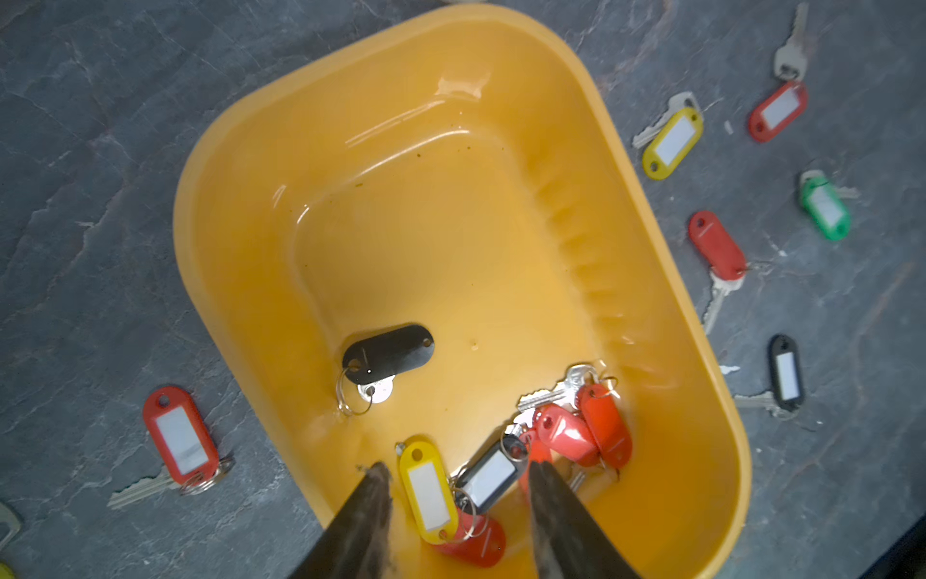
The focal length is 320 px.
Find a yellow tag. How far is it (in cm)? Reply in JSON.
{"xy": [683, 129], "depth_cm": 20.6}
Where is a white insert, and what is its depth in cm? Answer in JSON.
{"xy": [175, 425], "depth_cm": 16.1}
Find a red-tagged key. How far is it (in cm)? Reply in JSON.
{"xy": [709, 236], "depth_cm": 21.1}
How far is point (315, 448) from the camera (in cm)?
12.6
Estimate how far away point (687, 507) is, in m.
0.156
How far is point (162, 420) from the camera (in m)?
0.160
